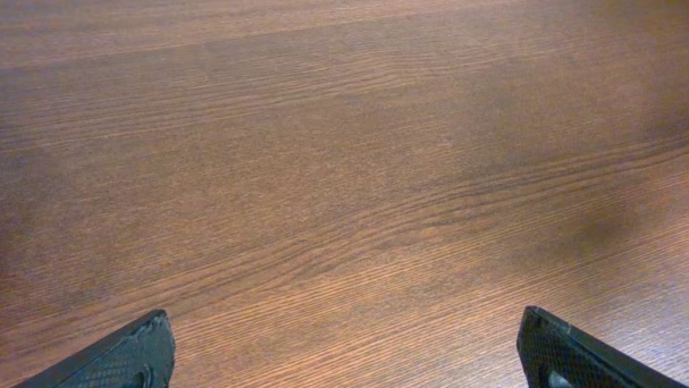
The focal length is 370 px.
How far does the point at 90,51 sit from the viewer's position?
1.213ft

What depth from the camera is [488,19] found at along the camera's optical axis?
477 millimetres

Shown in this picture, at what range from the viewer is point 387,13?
457 mm

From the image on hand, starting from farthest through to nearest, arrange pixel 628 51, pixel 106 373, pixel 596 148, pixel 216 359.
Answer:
pixel 628 51, pixel 596 148, pixel 216 359, pixel 106 373

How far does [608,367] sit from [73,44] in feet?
1.569

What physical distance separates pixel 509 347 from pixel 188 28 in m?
0.439

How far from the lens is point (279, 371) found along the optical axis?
25.8 centimetres

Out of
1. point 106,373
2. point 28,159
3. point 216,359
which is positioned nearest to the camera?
point 106,373

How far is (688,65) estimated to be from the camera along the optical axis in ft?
1.606

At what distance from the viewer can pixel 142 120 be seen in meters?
0.340

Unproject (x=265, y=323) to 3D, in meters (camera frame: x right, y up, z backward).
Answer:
(-0.059, -0.096, -0.272)

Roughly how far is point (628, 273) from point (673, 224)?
3.55 inches

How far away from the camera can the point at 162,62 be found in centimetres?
37.4

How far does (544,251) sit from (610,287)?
6.4 centimetres

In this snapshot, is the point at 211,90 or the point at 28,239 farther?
the point at 211,90

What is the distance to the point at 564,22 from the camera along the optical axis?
498 mm

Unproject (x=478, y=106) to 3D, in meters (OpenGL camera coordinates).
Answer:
(0.147, 0.096, -0.403)

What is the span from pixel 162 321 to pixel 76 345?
22.1 cm

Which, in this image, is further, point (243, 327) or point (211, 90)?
point (211, 90)

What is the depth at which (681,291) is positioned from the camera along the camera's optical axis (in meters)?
0.329

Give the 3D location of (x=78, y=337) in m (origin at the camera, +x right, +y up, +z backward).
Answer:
(-0.184, -0.099, -0.253)

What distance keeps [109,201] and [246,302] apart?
142 mm

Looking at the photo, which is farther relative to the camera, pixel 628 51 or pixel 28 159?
pixel 628 51
